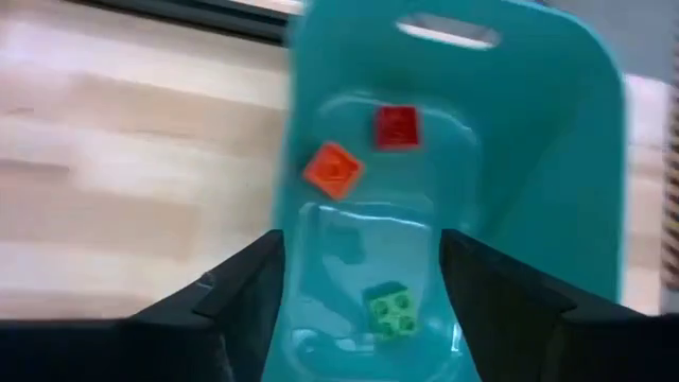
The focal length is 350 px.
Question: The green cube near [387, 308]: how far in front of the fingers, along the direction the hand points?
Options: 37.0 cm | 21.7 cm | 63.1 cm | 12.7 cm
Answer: 12.7 cm

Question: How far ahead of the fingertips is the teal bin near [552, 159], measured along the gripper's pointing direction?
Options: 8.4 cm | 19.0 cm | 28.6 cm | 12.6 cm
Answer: 12.6 cm

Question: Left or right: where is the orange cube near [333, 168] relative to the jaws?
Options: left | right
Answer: left

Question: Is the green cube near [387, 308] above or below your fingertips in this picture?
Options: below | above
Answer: below

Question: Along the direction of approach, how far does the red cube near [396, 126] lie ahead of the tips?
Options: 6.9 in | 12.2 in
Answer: 6.9 in

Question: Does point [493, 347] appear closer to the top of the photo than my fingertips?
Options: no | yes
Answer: no

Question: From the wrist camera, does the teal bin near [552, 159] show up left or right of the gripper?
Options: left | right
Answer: right

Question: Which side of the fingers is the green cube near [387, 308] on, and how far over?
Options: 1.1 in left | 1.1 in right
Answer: 1.1 in right

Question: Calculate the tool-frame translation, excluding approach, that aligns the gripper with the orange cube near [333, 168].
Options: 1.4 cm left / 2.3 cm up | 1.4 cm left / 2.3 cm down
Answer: 1.4 cm left / 2.3 cm down

